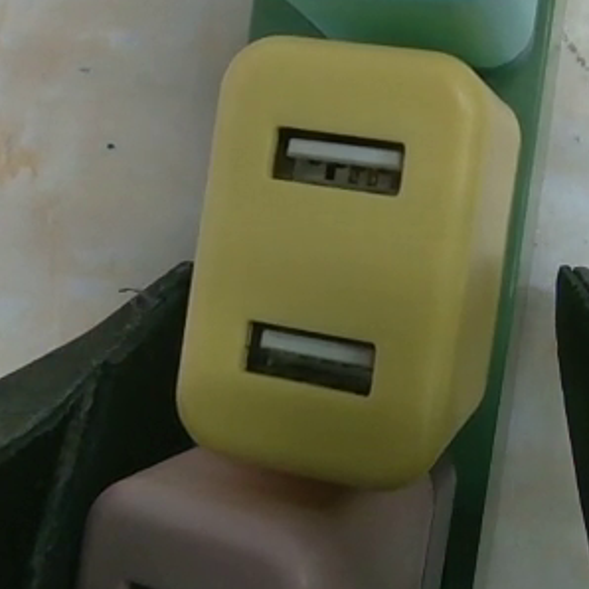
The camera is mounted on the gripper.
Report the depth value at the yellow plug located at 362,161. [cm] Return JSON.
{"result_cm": 8.1}
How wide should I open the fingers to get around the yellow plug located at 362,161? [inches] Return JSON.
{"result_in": 1.2}
